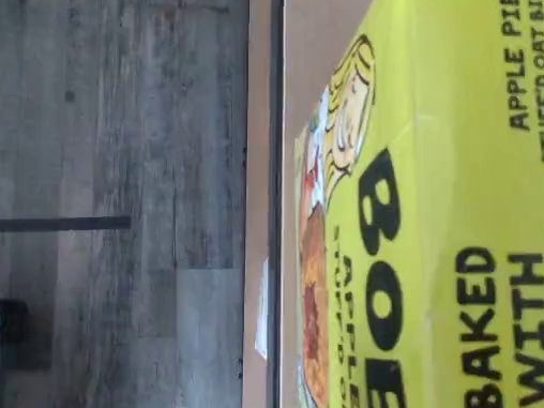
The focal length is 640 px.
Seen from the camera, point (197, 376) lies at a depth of ninety-six centimetres.
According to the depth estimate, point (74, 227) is ninety-eight centimetres from the camera.
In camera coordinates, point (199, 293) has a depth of ninety-eight centimetres.
